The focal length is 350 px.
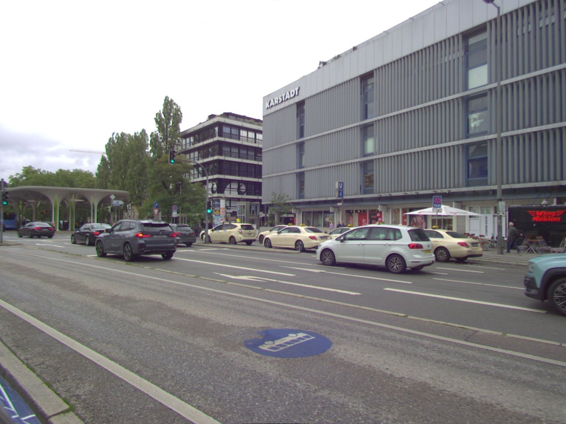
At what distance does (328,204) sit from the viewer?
43.7 m

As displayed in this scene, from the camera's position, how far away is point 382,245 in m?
11.7

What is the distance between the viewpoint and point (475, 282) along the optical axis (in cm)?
1007

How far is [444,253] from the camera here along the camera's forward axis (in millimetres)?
11032

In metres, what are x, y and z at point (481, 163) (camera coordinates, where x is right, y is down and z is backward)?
(16.44, -3.92, -29.47)

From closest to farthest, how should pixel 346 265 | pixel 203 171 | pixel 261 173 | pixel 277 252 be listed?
pixel 346 265, pixel 277 252, pixel 203 171, pixel 261 173

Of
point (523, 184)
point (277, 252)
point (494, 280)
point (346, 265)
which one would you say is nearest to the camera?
point (494, 280)

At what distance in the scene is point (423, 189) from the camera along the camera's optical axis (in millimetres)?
33196

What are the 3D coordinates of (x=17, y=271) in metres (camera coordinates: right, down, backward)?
(-7.52, 1.64, -9.91)

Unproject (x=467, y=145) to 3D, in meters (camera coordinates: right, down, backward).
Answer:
(15.77, -5.53, -30.37)

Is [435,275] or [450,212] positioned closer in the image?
[435,275]

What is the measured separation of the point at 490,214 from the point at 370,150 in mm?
13879

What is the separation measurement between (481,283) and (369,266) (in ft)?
10.9

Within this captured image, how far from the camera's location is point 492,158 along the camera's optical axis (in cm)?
2872

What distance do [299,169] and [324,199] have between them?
7276mm

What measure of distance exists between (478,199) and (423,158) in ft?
20.6

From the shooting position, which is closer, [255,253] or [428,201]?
[255,253]

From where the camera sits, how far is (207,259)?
15401 millimetres

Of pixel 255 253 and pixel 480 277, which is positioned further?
pixel 255 253

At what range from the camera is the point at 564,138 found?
82.1 feet

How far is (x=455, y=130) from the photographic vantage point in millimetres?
30441

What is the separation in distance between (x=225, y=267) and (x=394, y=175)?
89.4ft

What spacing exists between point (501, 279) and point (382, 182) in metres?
26.9
